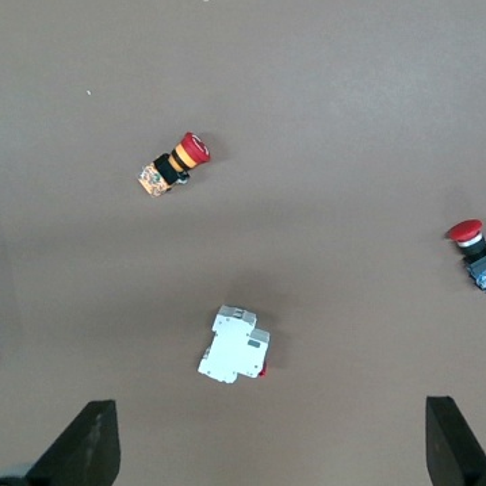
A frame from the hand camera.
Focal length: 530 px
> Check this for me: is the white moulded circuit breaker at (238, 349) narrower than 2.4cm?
no
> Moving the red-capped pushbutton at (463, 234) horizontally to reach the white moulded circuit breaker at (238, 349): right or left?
left
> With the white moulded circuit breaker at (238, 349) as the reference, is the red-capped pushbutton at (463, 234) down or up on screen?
up
